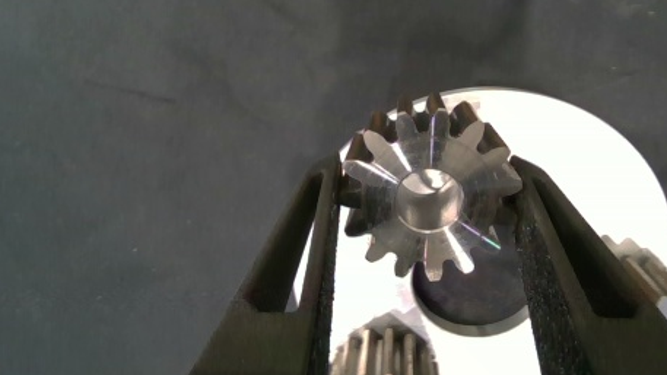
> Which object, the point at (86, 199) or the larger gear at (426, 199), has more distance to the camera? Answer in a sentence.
Between the point at (86, 199) and the larger gear at (426, 199), the greater distance from the camera belongs to the point at (86, 199).
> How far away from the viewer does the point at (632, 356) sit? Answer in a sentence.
The point at (632, 356) appears at a camera distance of 6.5 centimeters.
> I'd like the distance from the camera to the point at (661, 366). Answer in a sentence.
In this image, the depth of the point at (661, 366) is roughly 6.3 centimeters.
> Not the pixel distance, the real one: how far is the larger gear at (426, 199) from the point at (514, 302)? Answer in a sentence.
The segment joining the larger gear at (426, 199) and the point at (514, 302) has a length of 9.4 centimeters.
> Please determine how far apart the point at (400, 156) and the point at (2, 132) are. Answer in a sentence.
The distance separating the point at (400, 156) and the point at (2, 132) is roughly 15.0 centimeters.
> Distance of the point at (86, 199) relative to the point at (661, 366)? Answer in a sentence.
Taking depth into account, the point at (661, 366) and the point at (86, 199) are 18.2 centimeters apart.
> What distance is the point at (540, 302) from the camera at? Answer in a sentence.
The range from the camera to the point at (540, 302) is 9.2 centimeters.
